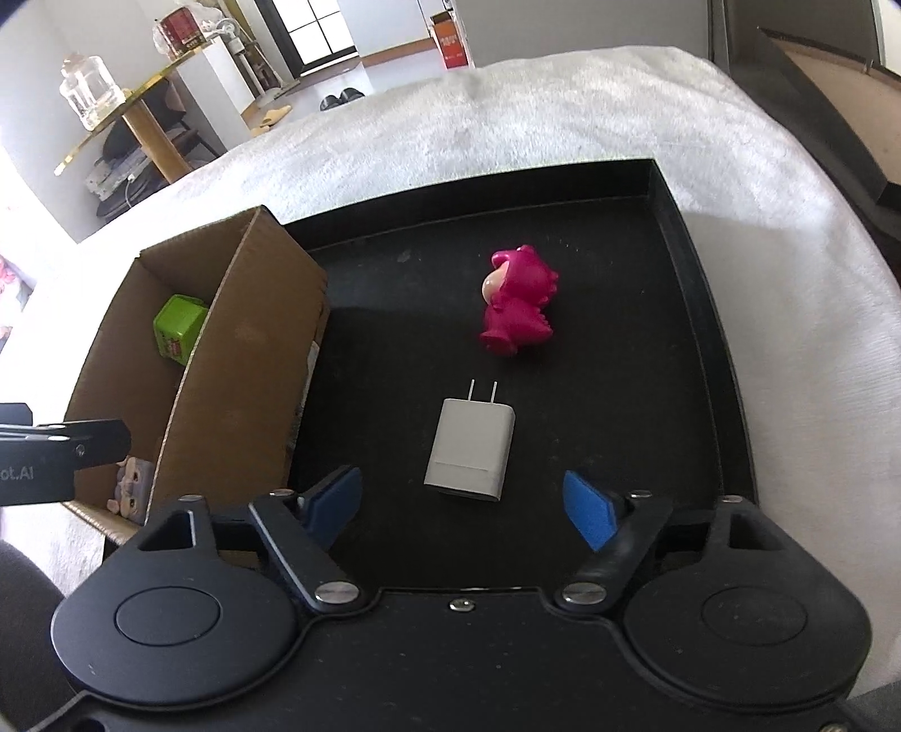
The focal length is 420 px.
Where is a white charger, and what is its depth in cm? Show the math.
Location: (467, 463)
Edge pixels: (461, 495), (479, 401)
Apparent size = sqrt((479 - 461)^2 + (495 - 401)^2) = 96 px
Physical size ≈ 4.7 cm
Distance from the camera = focal length * physical size / apparent size = 420 * 4.7 / 96 = 20.6 cm
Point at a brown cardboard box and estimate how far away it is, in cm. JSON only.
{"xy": [214, 423], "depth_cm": 17.4}
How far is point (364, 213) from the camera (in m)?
0.300
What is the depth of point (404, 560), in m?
0.192
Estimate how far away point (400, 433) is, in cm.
22.8
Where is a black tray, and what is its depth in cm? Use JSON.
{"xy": [630, 400], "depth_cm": 20.3}
